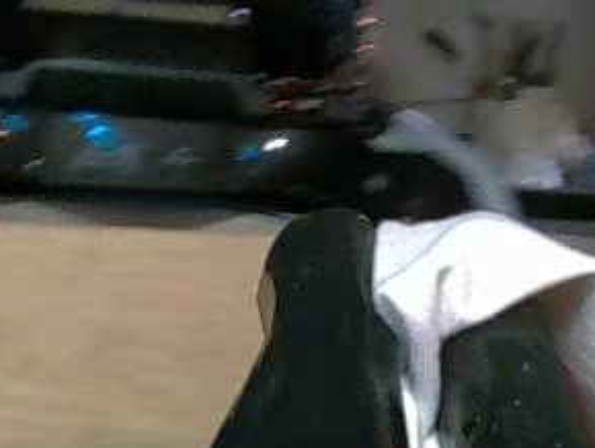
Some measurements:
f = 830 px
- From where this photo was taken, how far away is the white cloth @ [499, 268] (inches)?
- ~3.0 inches.
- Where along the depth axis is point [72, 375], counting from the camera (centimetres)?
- ~47.2 centimetres.
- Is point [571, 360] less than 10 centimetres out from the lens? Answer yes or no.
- Yes.
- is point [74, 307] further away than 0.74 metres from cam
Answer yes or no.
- No.
